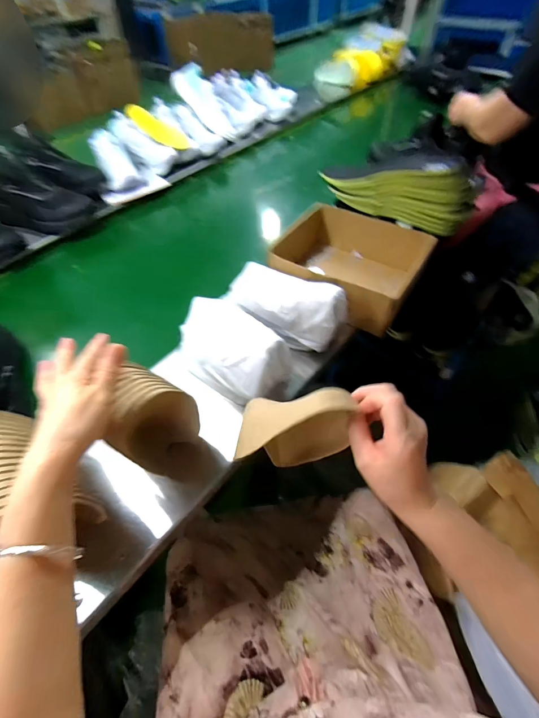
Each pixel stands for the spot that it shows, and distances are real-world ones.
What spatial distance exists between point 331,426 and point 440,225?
0.501 m

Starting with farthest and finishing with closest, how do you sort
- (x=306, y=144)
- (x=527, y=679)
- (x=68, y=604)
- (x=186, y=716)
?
(x=306, y=144) > (x=186, y=716) > (x=527, y=679) > (x=68, y=604)

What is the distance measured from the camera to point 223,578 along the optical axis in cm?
56.1

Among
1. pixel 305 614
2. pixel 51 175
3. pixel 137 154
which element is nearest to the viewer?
pixel 305 614

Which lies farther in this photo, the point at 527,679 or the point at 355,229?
the point at 355,229

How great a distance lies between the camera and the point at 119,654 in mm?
894

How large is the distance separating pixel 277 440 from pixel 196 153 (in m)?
0.983

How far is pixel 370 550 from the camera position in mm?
570

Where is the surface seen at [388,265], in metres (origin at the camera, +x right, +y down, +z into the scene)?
(0.262, -0.207, 0.706)

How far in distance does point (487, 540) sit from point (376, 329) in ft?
1.208

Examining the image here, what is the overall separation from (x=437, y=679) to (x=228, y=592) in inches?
12.29

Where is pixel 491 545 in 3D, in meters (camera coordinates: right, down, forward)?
(0.201, 0.169, 0.290)

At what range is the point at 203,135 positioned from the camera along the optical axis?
41.36 inches

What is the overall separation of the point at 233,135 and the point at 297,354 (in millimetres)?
961

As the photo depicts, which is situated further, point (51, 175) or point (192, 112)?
point (192, 112)

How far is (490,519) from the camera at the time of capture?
69.0 cm

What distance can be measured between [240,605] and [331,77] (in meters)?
1.917

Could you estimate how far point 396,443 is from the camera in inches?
10.78

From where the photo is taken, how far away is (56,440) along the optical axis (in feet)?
0.856

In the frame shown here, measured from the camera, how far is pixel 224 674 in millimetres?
436

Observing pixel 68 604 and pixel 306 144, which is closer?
pixel 68 604

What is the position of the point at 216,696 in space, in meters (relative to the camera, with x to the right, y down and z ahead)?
(-0.070, 0.442, 0.420)

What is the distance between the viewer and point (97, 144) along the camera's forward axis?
0.898m
